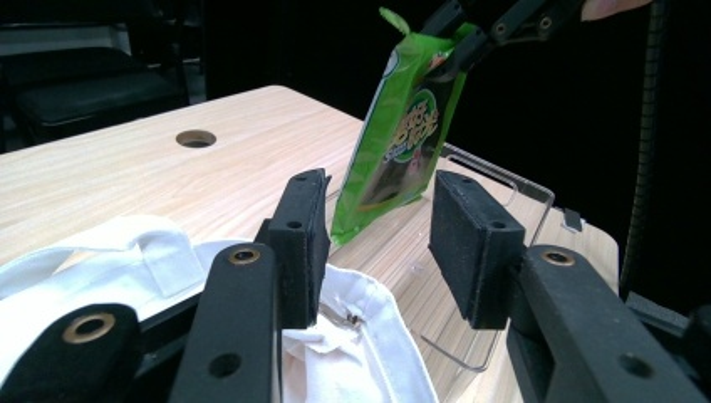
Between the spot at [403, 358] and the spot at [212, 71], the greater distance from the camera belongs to the spot at [212, 71].
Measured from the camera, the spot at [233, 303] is 2.4 inches away.
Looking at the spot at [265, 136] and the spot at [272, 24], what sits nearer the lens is the spot at [265, 136].
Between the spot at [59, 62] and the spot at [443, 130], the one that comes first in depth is the spot at [443, 130].
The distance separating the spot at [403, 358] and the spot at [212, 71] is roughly 59.4 inches.
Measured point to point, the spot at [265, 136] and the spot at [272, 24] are 40.9 inches apart.
